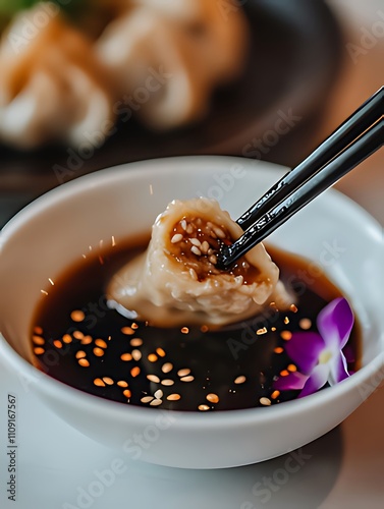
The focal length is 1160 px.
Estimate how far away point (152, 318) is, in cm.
35.2
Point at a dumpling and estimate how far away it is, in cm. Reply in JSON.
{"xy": [195, 272], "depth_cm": 34.2}
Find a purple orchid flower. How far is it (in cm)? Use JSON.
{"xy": [320, 351], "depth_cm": 33.7}
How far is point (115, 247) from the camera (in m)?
0.38
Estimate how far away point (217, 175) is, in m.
0.38
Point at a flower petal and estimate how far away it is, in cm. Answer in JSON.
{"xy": [335, 323], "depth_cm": 34.4}
